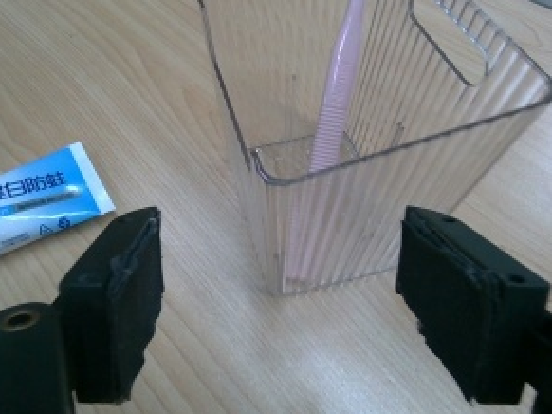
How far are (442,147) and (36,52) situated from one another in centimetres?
32.6

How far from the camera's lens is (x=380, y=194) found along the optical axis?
0.139 meters

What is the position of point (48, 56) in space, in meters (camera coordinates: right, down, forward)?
(-0.181, -0.120, 0.314)

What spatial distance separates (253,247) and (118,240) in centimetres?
14.5

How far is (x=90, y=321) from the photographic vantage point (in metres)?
0.066

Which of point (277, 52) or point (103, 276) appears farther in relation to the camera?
point (277, 52)

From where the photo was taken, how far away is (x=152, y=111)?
28.0 centimetres

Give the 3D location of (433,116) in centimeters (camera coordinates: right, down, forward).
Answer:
(6.7, -3.9, 18.3)

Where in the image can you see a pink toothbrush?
[338, 82]

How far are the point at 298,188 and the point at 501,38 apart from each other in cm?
8.5

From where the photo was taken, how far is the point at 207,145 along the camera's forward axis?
0.866ft

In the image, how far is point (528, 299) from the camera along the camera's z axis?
0.071m

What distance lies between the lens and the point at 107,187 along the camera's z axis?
245 millimetres

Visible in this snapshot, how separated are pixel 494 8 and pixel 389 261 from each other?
0.851 feet

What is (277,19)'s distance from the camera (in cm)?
19.3

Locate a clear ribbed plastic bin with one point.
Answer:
(376,128)

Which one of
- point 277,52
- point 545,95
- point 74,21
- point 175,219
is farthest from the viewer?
point 74,21

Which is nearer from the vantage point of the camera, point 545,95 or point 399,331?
point 545,95

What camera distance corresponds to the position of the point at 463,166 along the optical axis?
140 mm
